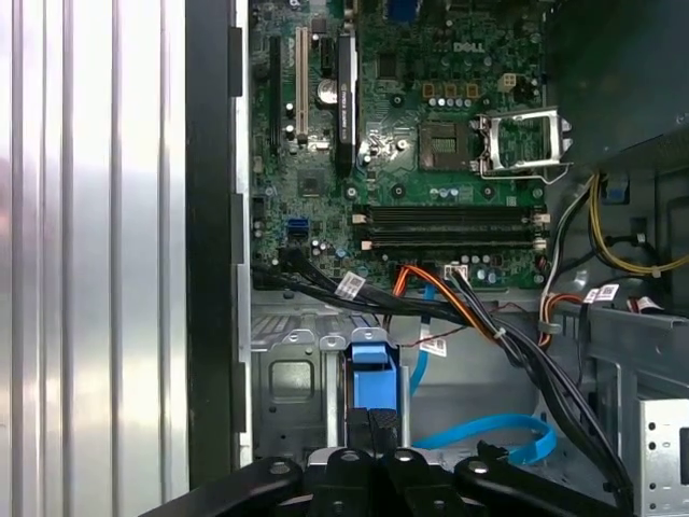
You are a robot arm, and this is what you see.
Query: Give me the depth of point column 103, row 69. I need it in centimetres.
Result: about 36.0 cm
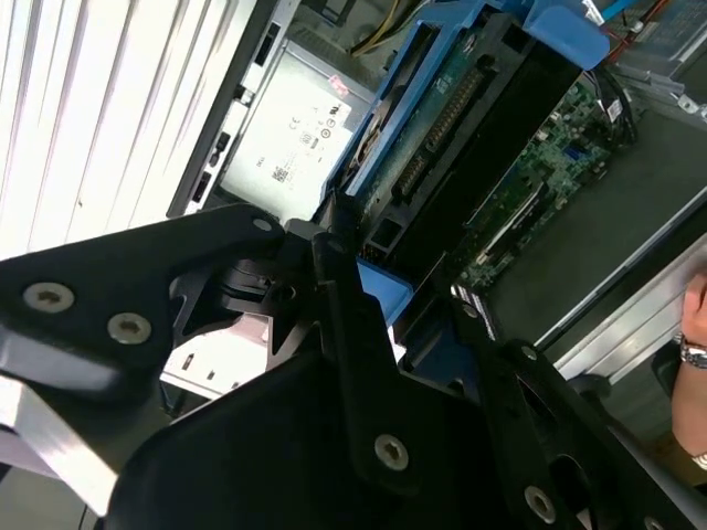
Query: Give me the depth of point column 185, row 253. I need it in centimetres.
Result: about 8.7 cm
